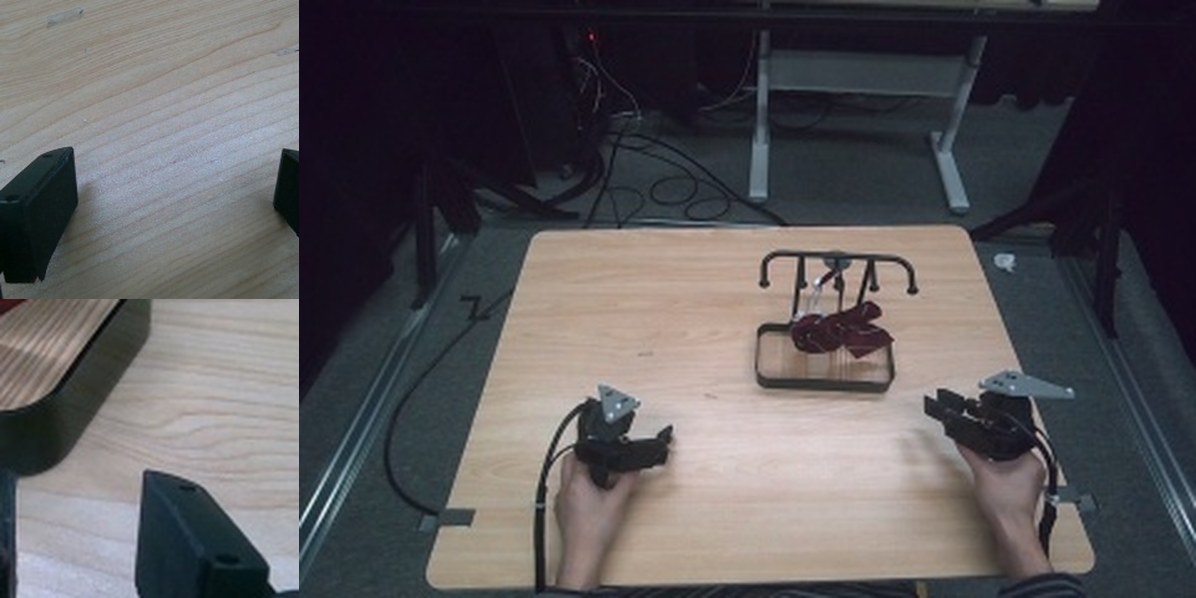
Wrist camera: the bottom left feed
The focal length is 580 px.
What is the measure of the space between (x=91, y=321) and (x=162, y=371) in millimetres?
33

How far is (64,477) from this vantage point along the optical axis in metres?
0.182

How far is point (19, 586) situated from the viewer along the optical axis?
0.156 m

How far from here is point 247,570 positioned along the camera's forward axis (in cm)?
7.7

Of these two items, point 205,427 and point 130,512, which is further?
point 205,427

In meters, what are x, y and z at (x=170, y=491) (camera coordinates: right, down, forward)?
(0.003, 0.007, 0.099)

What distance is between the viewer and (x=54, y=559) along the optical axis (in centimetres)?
16.2

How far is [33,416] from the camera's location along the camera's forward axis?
6.38 inches

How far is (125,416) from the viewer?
19.9 cm

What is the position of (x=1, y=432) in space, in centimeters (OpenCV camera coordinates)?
(-4.3, -0.5, 16.3)

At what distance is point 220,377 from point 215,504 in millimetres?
122

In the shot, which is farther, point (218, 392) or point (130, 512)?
point (218, 392)

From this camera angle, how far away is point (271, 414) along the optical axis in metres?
0.200

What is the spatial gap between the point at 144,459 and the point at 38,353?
5.8 centimetres

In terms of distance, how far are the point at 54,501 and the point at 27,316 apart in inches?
3.31

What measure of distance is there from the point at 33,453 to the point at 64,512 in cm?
2.0

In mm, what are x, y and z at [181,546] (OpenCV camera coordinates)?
(4, 14, 86)

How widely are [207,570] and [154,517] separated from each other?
0.077 ft

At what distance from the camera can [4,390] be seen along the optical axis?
19.8 centimetres

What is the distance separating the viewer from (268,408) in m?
0.202
